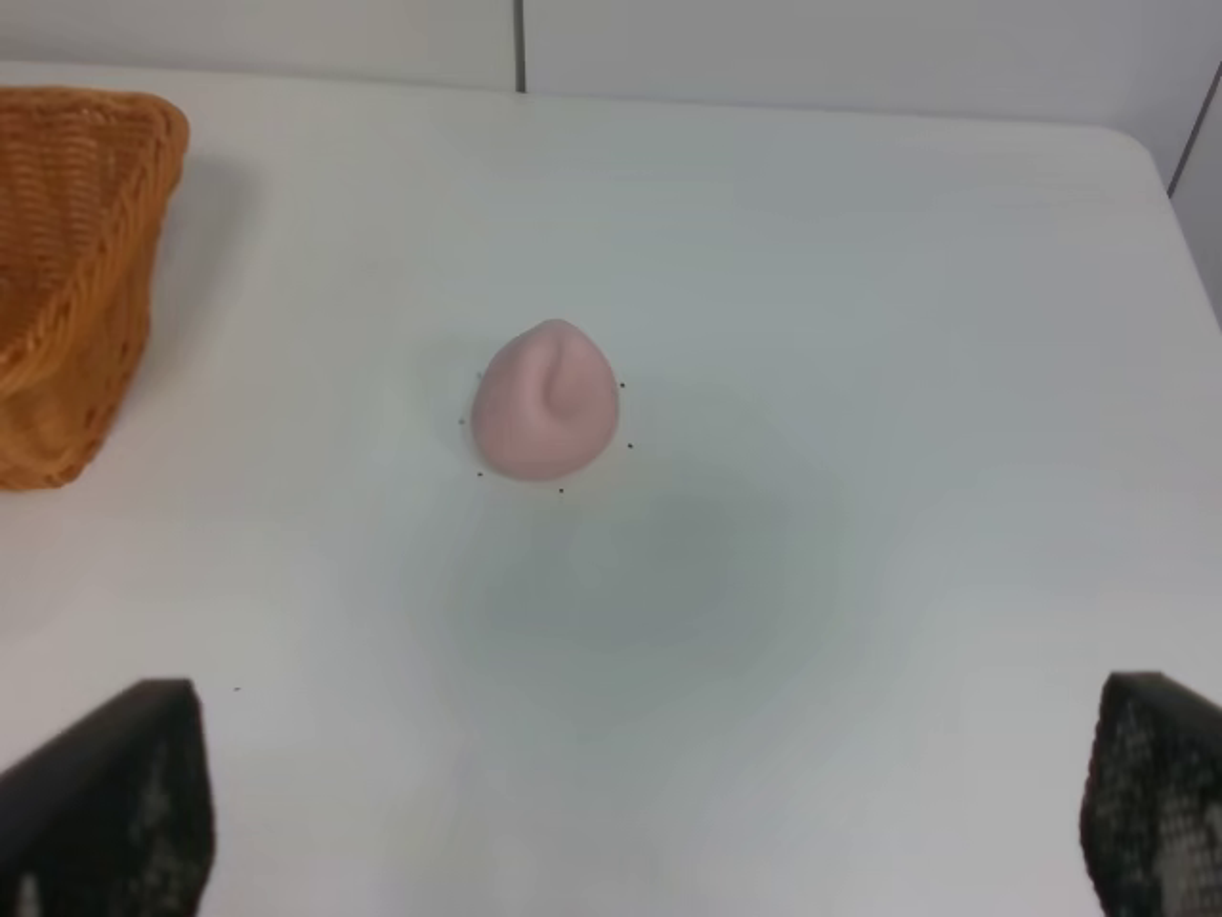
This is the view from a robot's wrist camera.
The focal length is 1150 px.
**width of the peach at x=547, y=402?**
6.6 centimeters.

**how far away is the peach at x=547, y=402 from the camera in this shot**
46.9 centimeters.

